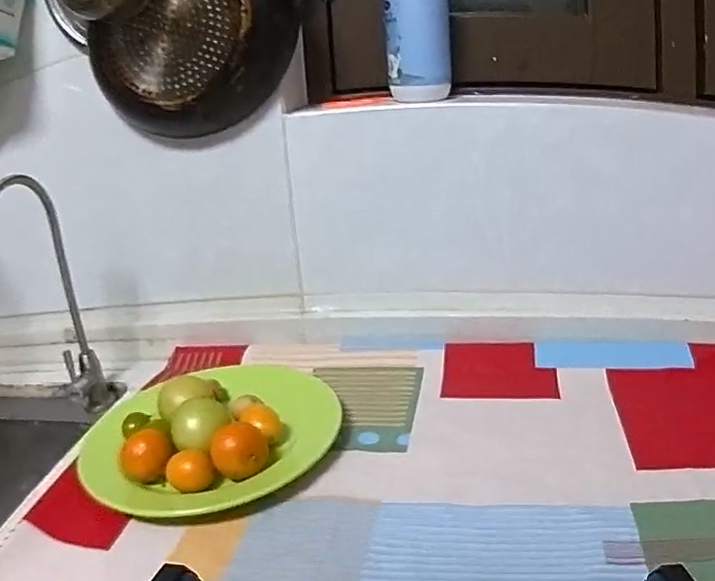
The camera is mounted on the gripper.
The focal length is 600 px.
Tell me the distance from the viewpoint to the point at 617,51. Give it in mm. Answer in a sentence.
Relative to the camera, the point at 617,51 sits at a depth of 541 mm.

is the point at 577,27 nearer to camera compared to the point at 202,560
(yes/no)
no

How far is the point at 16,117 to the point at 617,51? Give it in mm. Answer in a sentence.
The direct distance between the point at 16,117 and the point at 617,51 works out to 667 mm.

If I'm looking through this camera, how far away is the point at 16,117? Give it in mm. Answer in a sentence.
In camera coordinates, the point at 16,117 has a depth of 615 mm.

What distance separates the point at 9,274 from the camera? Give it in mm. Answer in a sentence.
By my estimate, the point at 9,274 is 691 mm from the camera.

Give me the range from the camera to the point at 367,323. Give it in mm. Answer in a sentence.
In camera coordinates, the point at 367,323 has a depth of 604 mm.

